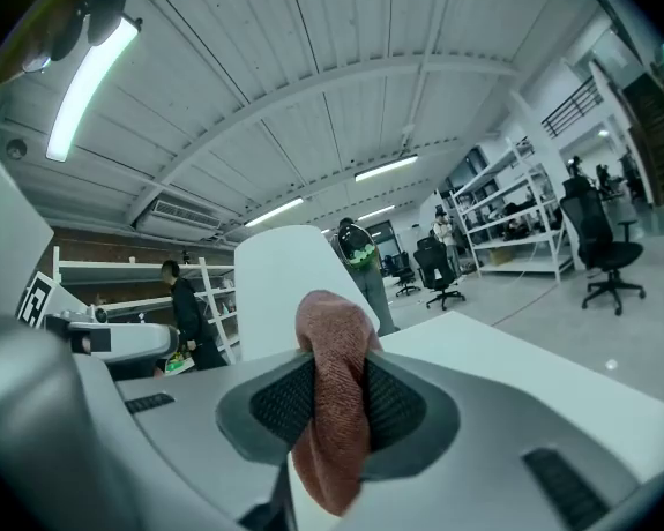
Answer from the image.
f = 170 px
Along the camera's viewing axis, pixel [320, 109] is 1.65 m out.
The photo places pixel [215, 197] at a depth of 2.62 m.
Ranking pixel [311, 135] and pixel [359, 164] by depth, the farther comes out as pixel [359, 164].
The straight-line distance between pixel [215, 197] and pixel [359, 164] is 2.73 m.
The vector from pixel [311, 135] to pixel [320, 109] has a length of 0.44 m.
